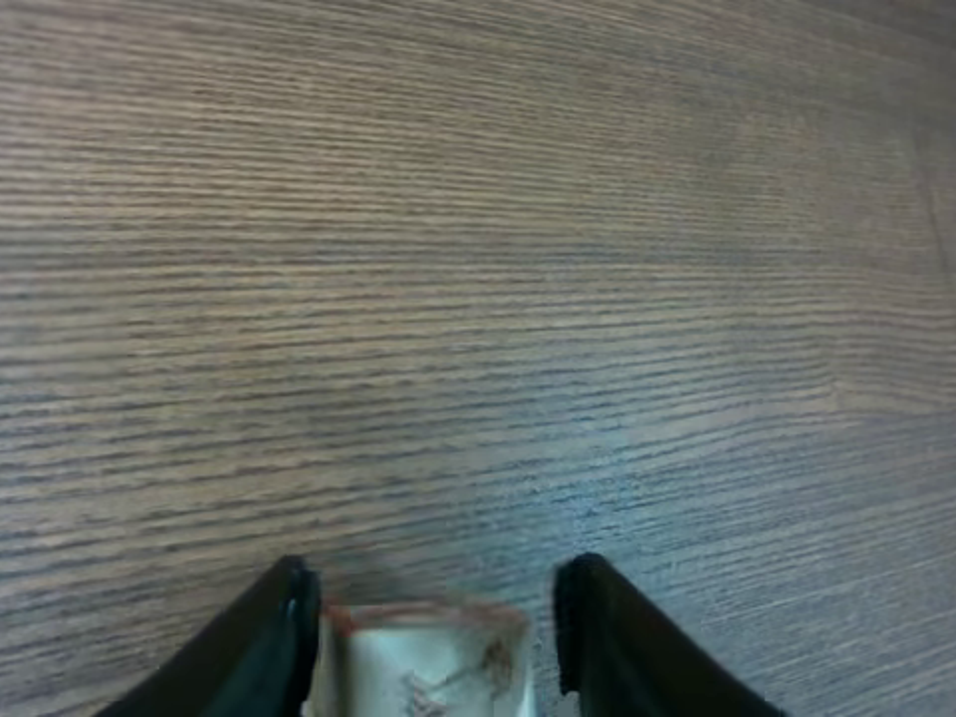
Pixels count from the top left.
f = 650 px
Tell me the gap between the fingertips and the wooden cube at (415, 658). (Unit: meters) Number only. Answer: 0.015
